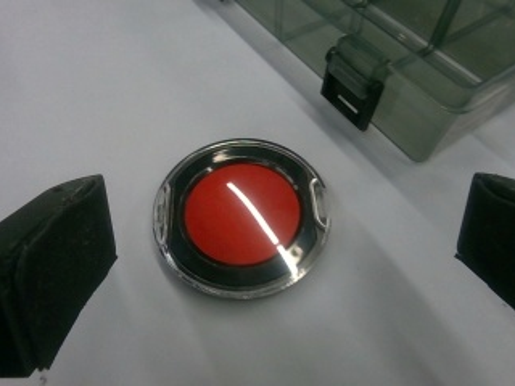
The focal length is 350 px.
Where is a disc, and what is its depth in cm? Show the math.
Pixel: (242, 217)
Opposite edges: (153, 219), (329, 219)
Size in the image = 329 - 153 = 176 px
True size ≈ 6.2 cm
Depth = focal length × true size / size in the image = 350 × 6.2 / 176 = 12.3 cm
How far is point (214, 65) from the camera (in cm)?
17.3
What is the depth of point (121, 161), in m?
0.14
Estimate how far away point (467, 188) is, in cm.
13.5
